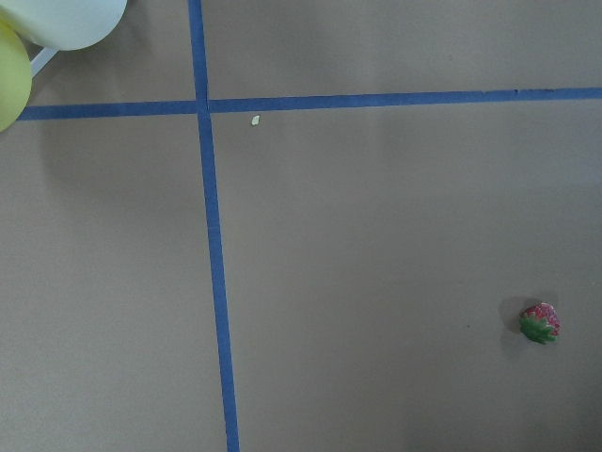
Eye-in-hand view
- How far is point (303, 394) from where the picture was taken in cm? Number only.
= 36.5
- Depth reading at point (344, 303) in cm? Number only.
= 36.5
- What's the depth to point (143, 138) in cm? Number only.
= 32.8
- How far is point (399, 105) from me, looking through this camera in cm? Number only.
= 36.0
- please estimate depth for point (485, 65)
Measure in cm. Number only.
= 37.0
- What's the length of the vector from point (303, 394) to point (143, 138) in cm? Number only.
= 24.0
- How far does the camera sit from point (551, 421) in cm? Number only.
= 40.8
